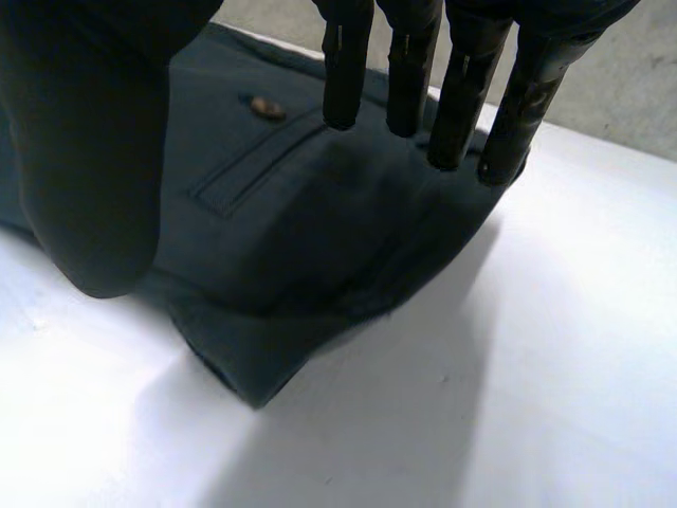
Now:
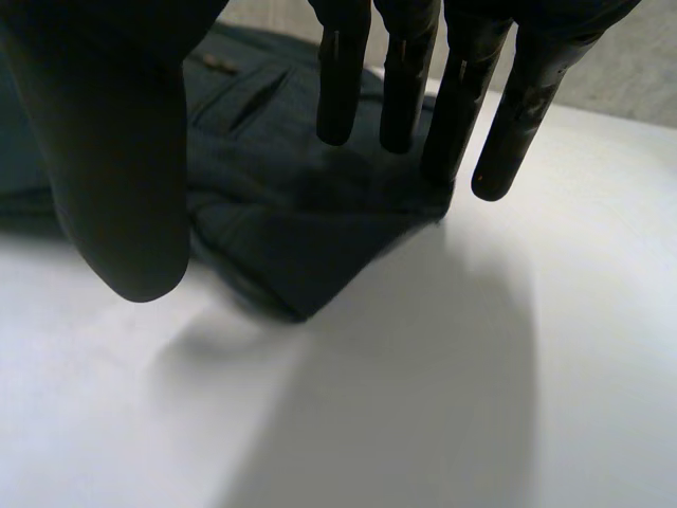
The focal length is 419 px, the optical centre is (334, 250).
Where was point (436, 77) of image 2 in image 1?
hidden
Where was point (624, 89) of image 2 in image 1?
out of view
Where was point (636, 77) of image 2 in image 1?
out of view
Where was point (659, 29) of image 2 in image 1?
out of view
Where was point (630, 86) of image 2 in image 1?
out of view
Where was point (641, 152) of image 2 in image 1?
out of view
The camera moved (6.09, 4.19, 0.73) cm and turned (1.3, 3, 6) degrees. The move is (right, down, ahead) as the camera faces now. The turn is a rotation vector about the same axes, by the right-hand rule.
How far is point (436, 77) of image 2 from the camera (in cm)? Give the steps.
Match in image 1: hidden, so can't triangulate
Depth ≈ 62.0 cm
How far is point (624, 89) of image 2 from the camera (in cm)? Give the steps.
Match in image 1: out of view, so can't triangulate
Depth ≈ 54.9 cm
